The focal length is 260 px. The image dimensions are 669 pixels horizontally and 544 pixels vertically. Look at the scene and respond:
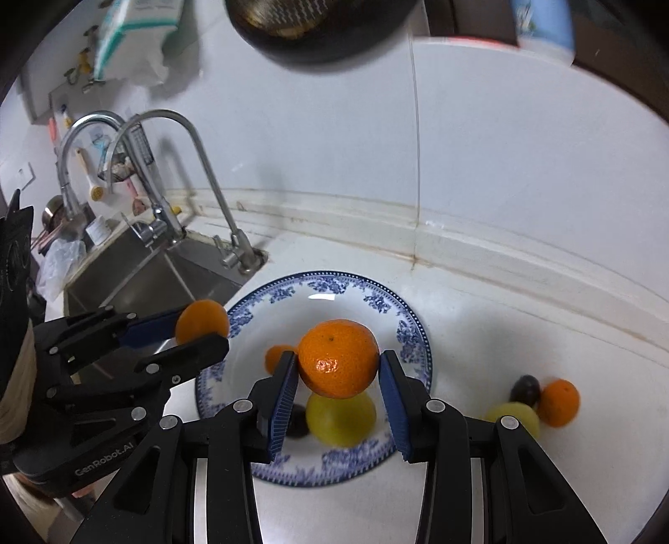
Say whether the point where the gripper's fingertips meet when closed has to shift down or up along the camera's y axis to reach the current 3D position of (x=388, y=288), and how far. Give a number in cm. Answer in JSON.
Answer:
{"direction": "up", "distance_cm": 3.6}

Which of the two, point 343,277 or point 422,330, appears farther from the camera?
point 343,277

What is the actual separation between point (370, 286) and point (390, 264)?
5.6 centimetres

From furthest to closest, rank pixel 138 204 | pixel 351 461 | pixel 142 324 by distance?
1. pixel 138 204
2. pixel 351 461
3. pixel 142 324

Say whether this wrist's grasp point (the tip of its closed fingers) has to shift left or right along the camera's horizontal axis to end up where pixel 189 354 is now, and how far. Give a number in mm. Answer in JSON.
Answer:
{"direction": "left", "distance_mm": 77}

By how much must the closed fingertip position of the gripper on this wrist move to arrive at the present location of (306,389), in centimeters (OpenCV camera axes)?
(-2.9, 5.1, 8.0)

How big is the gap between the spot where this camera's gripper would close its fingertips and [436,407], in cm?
6.4

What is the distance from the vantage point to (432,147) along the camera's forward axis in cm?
21.1

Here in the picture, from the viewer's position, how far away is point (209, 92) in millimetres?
275

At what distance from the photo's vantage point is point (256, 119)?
0.931 feet

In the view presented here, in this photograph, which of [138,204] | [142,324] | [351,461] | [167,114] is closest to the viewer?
[142,324]

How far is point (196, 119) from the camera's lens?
33.0 centimetres

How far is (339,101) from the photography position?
0.220 metres

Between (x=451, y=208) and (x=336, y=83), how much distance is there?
0.181m

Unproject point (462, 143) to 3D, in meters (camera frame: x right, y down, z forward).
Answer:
(0.114, -0.133, 0.191)

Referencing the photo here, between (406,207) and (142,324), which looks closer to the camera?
(142,324)

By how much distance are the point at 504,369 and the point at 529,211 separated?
153 mm

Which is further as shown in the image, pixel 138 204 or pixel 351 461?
pixel 138 204

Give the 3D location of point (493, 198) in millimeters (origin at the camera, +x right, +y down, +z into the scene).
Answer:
(153, -88, 211)

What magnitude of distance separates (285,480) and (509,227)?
0.999ft

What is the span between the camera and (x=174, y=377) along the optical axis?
10.0 cm

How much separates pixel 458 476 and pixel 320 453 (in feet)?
0.482

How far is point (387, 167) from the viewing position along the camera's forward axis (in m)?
0.253

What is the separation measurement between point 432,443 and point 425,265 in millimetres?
255

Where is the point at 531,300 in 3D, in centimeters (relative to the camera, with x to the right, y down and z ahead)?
(21.8, 1.4, 23.2)

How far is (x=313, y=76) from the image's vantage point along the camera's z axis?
0.207 meters

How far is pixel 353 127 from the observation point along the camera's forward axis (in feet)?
0.775
